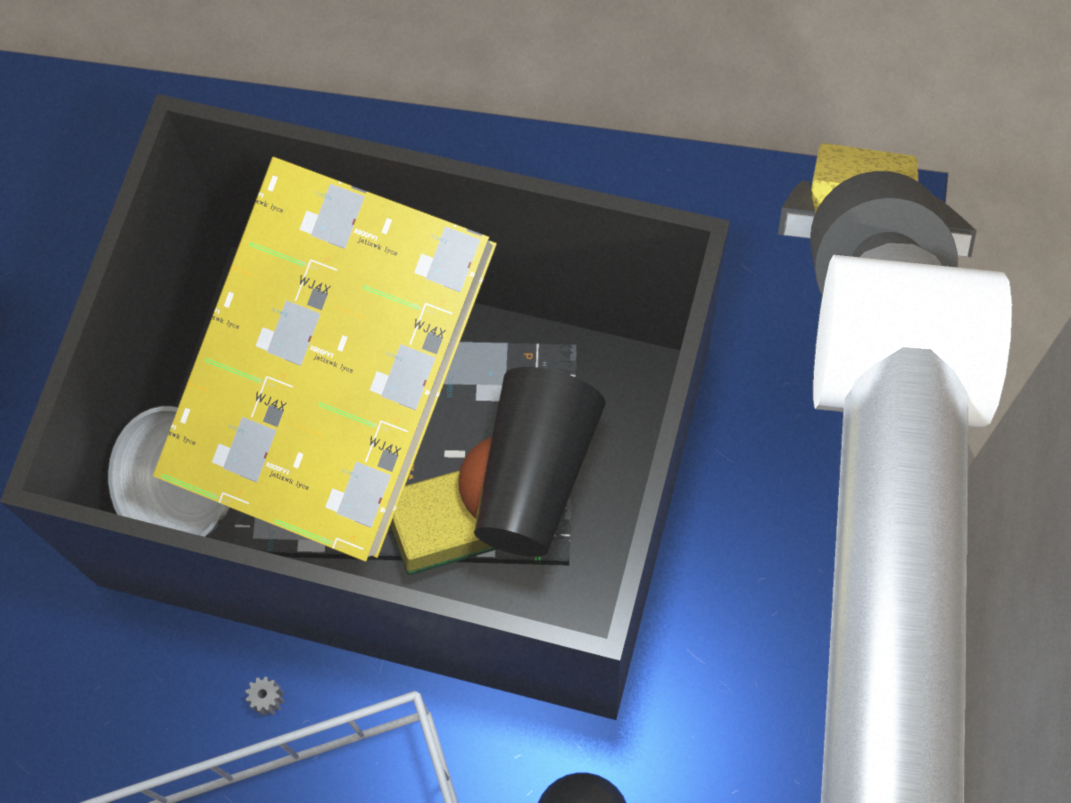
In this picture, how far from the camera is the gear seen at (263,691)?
121.9 centimetres.
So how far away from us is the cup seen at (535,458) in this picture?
110.2 centimetres.
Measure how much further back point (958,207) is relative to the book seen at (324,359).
109.5 centimetres.
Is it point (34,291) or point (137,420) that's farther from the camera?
Point (34,291).
